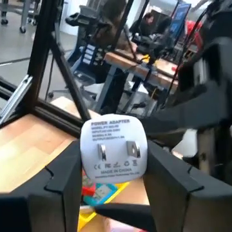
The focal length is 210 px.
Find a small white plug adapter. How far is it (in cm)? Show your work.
Location: (114, 147)
Edge pixels: (113, 114), (113, 184)
Span in pixels = 184 − 114 = 70 px
True span ≈ 3.1 cm
Distance from the camera = focal length × true span / span in pixels = 210 × 3.1 / 70 = 9.3 cm
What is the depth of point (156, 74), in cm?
167.6
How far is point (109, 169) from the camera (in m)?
0.093
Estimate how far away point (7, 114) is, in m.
0.534
